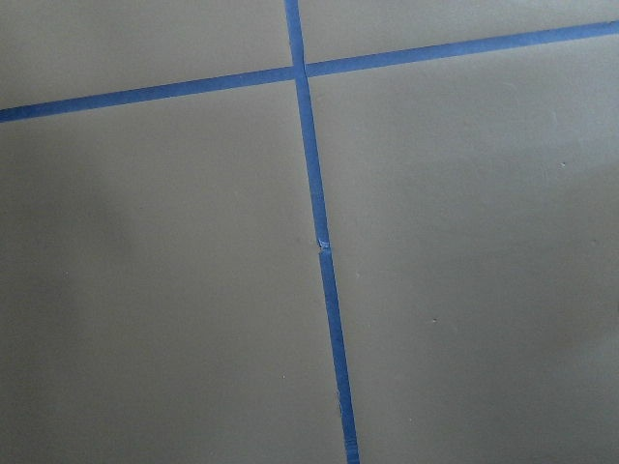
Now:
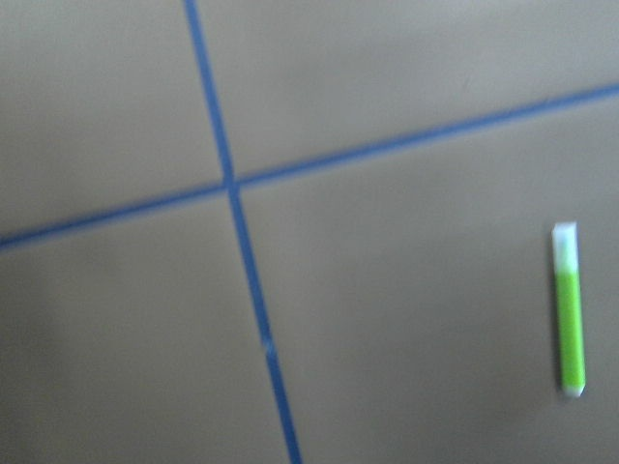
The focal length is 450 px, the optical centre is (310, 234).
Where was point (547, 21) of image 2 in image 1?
out of view
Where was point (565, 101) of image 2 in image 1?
out of view
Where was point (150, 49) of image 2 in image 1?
out of view
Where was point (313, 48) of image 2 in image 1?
out of view
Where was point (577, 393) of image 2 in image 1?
out of view
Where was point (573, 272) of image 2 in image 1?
out of view
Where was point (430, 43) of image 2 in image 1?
out of view
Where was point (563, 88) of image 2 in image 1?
out of view
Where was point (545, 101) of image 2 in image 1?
out of view
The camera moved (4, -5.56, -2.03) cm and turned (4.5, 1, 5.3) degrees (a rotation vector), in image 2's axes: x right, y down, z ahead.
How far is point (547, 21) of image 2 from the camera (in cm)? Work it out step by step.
Match in image 1: out of view, so can't triangulate
Estimated depth ≈ 36.2 cm
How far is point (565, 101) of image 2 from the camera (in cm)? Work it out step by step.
Match in image 1: out of view, so can't triangulate
Estimated depth ≈ 36.3 cm
